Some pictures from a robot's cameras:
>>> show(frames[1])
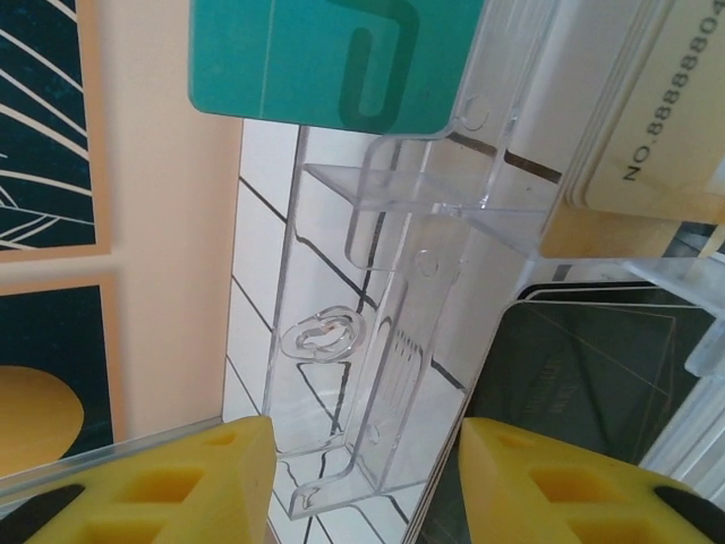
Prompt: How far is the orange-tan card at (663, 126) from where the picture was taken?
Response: 6.1cm

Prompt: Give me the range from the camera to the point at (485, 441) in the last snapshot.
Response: 7.8cm

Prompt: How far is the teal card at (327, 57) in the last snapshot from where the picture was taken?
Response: 7.9cm

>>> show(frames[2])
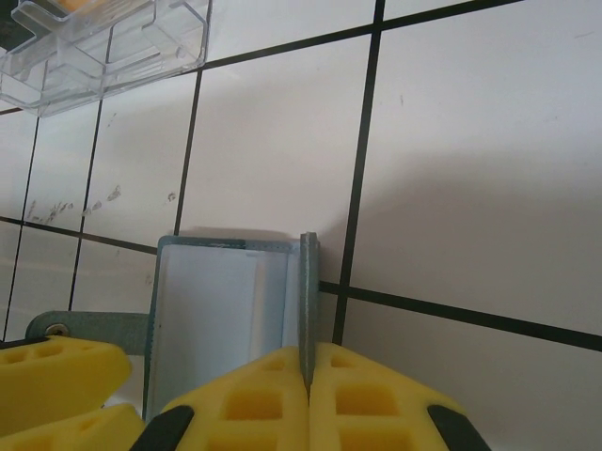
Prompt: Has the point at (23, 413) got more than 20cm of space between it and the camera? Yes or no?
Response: no

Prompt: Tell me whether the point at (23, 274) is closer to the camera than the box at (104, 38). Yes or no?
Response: no

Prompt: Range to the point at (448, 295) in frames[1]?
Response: 20.1cm

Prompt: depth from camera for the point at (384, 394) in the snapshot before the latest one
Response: 25.0cm

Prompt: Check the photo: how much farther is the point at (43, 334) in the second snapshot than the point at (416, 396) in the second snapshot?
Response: 10.4cm

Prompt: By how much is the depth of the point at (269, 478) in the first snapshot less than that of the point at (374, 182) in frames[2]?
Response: 4.1cm

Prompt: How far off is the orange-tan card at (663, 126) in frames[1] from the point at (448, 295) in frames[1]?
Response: 14.2cm

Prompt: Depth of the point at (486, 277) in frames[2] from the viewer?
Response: 11.1cm

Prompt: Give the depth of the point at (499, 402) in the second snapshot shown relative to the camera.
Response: 10.5cm

